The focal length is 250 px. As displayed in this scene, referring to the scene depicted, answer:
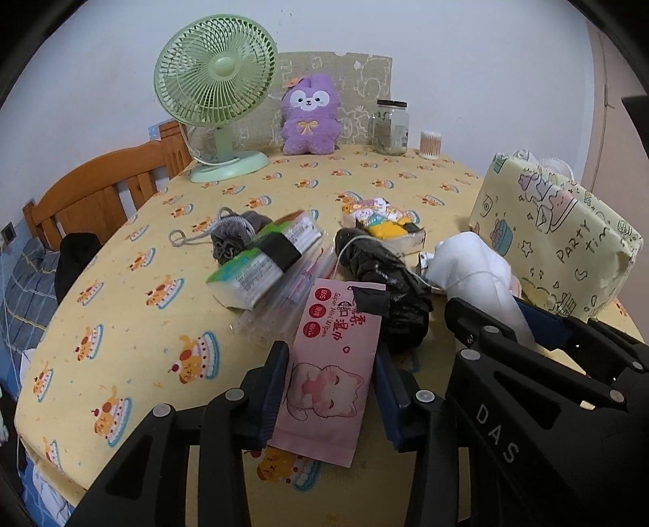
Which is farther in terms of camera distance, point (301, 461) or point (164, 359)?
point (164, 359)

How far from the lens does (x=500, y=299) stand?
0.12 meters

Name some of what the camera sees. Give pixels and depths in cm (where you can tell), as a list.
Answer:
- glass jar (390, 126)
- green fan (215, 97): 28.2 cm
- green tissue pack (264, 260): 13.9 cm
- yellow tablecloth (134, 324): 15.3 cm
- purple plush (310, 118): 46.7 cm
- cotton swab tub (431, 144): 51.1 cm

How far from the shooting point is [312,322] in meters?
0.12

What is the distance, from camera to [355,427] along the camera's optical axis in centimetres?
9.4

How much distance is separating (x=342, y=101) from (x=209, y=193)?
444mm

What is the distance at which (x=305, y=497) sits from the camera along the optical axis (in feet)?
0.27

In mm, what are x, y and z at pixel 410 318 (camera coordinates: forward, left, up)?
(129, -45, -19)

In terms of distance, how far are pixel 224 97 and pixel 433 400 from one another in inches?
17.55

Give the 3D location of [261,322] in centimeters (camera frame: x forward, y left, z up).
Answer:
(15.3, 4.2, -2.4)

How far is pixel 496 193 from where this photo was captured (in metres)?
0.19

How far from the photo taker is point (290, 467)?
9.2 centimetres

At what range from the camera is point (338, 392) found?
10.1cm

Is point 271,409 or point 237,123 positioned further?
point 237,123

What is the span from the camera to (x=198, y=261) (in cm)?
21.3

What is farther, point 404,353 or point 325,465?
point 404,353

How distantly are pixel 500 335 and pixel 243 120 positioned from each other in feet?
2.30

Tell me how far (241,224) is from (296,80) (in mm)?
524
